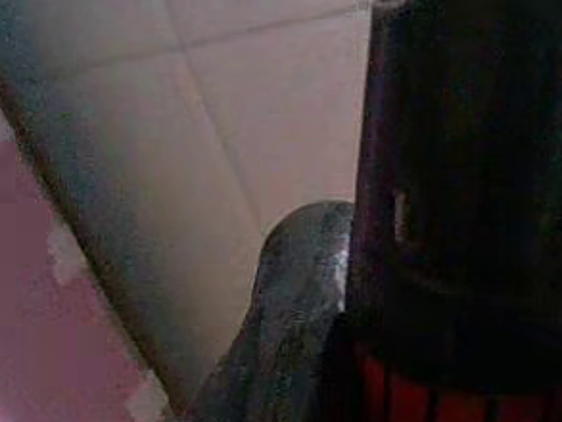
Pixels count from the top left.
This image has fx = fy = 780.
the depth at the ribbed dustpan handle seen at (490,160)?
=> 5.6 centimetres.
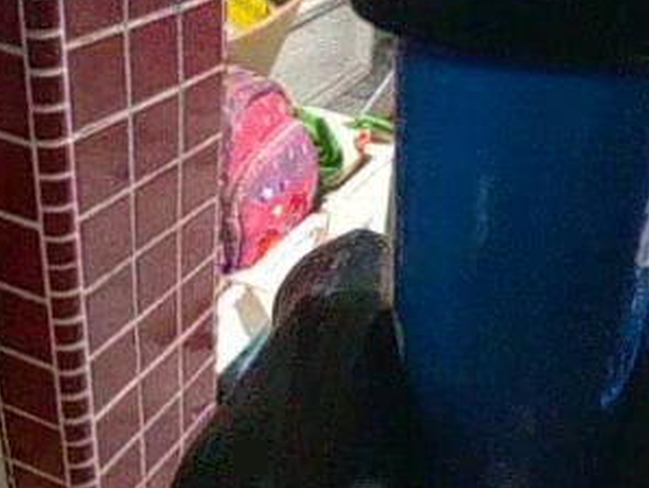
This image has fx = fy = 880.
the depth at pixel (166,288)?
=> 60.9 centimetres.
